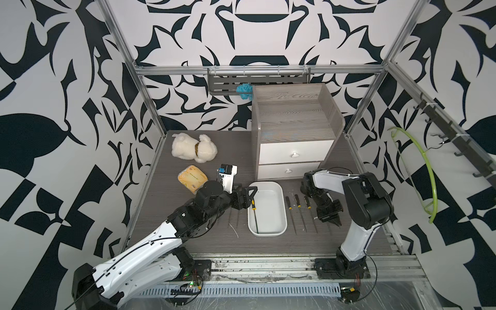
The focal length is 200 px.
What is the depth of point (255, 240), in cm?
82.9
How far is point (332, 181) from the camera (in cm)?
63.0
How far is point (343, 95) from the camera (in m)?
1.084
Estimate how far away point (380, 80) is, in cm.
97.5
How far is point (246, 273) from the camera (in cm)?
75.1
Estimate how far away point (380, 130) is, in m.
0.985
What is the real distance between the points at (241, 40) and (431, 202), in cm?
94.4
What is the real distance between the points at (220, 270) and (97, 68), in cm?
89.5
